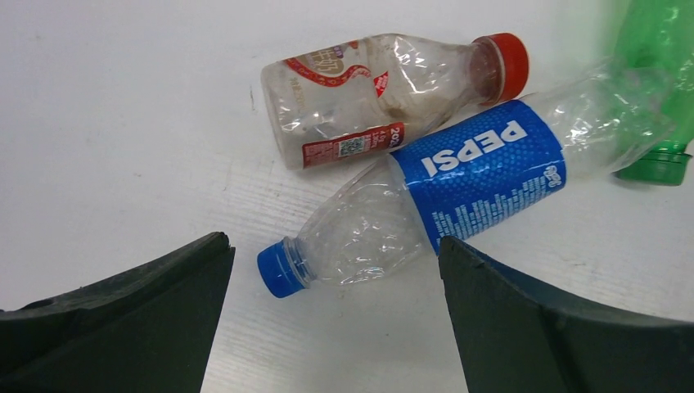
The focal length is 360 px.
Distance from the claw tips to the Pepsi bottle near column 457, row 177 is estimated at 73 mm.
